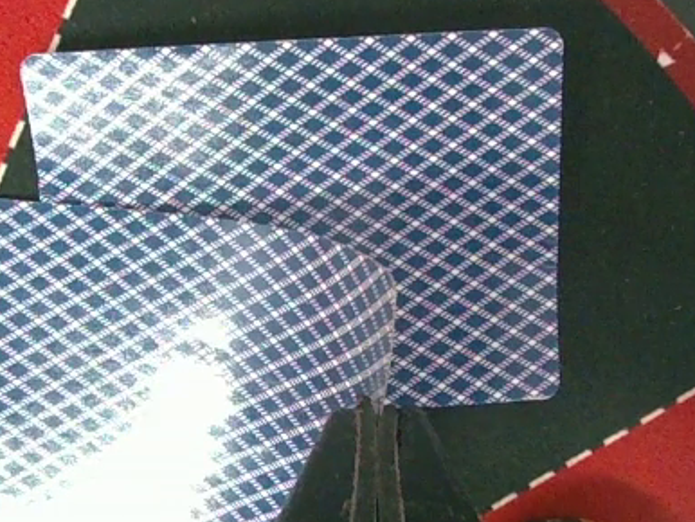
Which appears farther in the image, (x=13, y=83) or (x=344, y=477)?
(x=13, y=83)

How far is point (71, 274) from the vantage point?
115 mm

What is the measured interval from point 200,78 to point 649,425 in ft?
0.32

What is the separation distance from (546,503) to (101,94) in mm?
103

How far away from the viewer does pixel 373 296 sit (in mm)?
118

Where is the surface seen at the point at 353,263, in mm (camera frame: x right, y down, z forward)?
(1, 0, 116)

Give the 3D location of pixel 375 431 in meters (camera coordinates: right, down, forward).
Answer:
(0.003, 0.020, 0.086)

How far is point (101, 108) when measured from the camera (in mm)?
109

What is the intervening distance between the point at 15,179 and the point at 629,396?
0.11 m

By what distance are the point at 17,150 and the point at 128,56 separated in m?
0.03

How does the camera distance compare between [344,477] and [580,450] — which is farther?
[580,450]

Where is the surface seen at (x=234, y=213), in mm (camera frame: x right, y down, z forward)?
(-18, -8, 115)

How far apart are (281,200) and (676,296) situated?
0.231ft

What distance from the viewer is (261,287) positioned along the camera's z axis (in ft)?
0.38

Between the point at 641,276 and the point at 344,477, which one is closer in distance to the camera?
the point at 344,477

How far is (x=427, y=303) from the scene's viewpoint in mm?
118

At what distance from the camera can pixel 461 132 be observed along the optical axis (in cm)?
11.2

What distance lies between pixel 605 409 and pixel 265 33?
0.09 meters

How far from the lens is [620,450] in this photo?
0.419ft

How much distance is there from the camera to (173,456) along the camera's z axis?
4.74 inches

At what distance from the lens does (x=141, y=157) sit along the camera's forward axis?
11.2cm
